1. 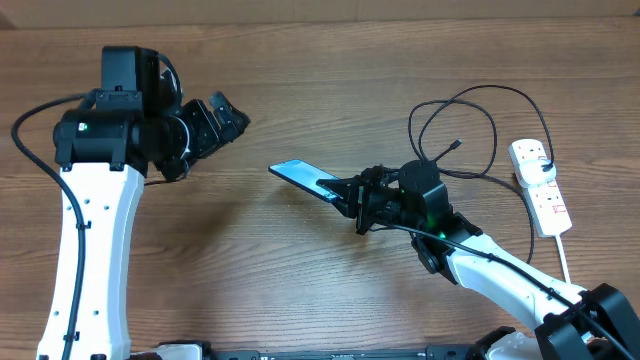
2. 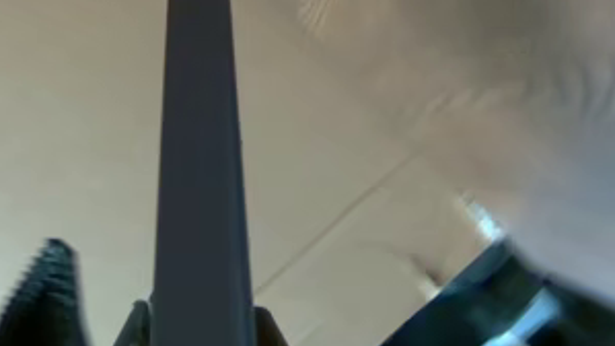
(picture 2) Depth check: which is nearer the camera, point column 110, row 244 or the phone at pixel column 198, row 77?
the phone at pixel column 198, row 77
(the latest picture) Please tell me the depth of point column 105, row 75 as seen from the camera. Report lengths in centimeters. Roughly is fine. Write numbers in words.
eighty-six centimetres
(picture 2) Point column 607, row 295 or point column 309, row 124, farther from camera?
point column 309, row 124
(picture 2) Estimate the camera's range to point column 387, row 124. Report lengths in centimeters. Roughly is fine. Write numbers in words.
ninety centimetres
